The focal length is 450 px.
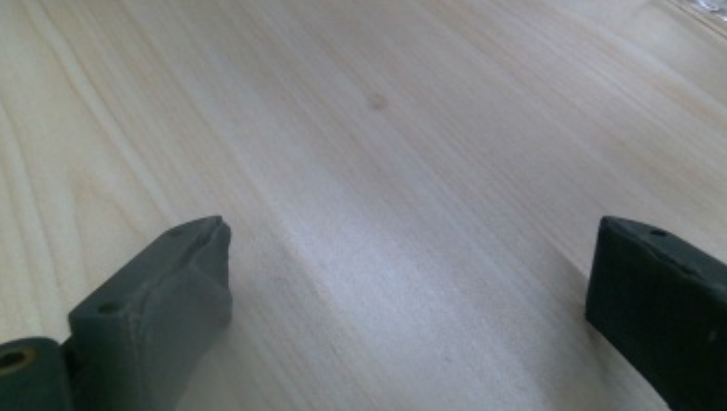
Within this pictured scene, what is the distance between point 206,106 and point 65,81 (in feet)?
0.152

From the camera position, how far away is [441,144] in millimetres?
123

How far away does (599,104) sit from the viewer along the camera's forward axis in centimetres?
12.9

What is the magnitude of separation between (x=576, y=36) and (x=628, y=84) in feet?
0.076

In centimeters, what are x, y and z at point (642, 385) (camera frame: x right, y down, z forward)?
(5.8, 3.7, 9.1)

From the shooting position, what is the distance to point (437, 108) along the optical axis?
0.424 ft

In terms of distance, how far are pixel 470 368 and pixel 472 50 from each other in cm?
9.5

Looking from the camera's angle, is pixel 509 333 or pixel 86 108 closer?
pixel 509 333

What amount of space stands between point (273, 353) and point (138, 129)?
0.076m

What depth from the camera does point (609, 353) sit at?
94 millimetres

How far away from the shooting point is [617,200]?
0.372 ft

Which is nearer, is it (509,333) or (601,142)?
(509,333)

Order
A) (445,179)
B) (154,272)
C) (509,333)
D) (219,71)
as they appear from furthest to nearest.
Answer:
(219,71) > (445,179) > (509,333) > (154,272)

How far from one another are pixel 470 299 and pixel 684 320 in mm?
42

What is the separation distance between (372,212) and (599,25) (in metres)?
0.101

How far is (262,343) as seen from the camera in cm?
9.7

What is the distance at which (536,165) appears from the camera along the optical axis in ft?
0.390

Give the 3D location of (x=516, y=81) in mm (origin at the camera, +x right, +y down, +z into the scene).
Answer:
(45, -37, 134)

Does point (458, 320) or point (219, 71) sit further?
point (219, 71)

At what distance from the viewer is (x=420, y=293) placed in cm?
10.2

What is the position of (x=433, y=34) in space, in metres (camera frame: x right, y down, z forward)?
(0.022, -0.055, 0.145)

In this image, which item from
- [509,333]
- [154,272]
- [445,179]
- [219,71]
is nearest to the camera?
[154,272]

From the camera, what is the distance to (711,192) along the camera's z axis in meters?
0.114
